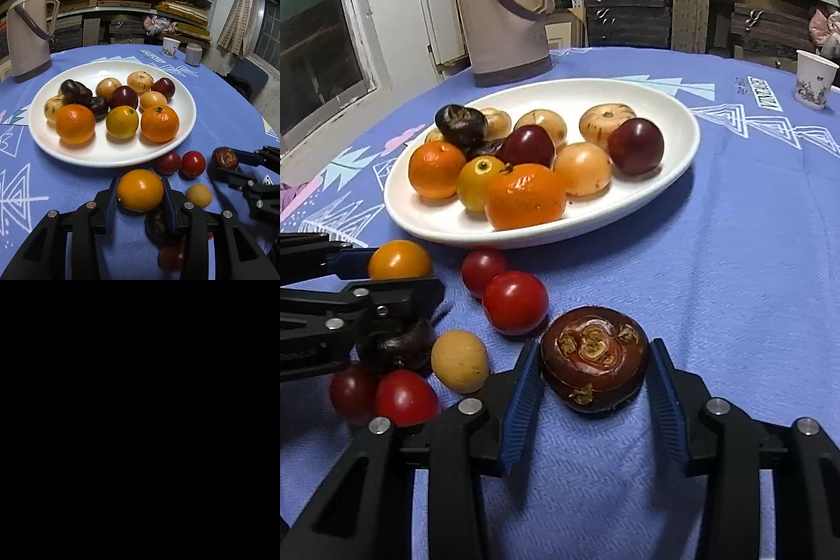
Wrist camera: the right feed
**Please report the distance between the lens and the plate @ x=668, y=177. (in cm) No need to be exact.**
It's about 16 centimeters away.

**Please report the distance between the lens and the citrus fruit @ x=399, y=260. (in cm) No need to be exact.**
It's about 15 centimeters away.

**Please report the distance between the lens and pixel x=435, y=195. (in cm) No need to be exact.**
It's about 22 centimeters away.

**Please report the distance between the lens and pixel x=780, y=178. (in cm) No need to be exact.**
It's about 20 centimeters away.

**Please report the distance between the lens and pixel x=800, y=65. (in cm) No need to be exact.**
It's about 27 centimeters away.

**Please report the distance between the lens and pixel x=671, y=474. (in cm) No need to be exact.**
It's about 10 centimeters away.

